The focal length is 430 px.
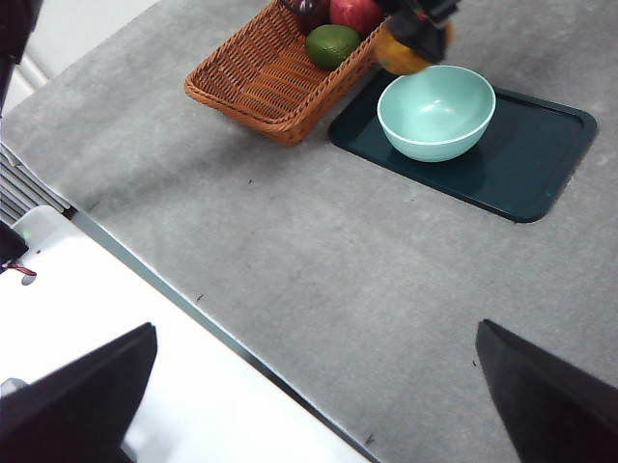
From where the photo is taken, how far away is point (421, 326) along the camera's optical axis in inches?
15.40

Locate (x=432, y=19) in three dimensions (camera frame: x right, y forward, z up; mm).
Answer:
(99, 374, 180)

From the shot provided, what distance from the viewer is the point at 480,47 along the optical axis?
576 millimetres

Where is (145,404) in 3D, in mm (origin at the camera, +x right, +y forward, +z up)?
(-158, 404, -162)

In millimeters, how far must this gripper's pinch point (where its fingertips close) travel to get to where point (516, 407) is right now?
52

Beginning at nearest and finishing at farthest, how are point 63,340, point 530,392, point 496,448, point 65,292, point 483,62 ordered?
1. point 530,392
2. point 496,448
3. point 63,340
4. point 65,292
5. point 483,62

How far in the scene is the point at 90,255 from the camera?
1.692 feet

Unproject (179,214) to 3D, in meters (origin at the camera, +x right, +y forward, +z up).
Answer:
(-0.166, 0.525, 0.019)

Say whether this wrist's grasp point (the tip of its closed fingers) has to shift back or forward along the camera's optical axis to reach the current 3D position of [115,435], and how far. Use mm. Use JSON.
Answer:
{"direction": "back", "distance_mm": 20}

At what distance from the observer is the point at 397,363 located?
0.378 m

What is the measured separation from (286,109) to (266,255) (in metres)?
0.215

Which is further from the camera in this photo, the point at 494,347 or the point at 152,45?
the point at 152,45

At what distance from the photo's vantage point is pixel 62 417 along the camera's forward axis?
84mm

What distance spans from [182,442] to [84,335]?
6.52 inches

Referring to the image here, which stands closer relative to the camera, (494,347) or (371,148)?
(494,347)

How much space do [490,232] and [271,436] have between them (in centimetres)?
27.5

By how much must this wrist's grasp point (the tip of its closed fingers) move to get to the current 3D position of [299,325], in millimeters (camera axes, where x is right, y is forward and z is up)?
(-17, 292, -62)

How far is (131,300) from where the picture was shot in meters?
0.470

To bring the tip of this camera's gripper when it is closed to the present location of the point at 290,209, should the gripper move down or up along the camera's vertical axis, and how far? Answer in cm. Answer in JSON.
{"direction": "up", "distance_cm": 5.3}

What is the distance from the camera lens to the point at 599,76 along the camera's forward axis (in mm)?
506

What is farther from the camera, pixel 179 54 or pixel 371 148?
pixel 179 54

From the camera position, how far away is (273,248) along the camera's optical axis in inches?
18.51

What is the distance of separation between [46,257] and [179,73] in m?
0.339

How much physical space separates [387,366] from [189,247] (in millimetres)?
256

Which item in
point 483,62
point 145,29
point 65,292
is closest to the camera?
point 65,292

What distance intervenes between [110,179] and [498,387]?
583 millimetres

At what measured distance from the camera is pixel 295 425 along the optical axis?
0.368 meters
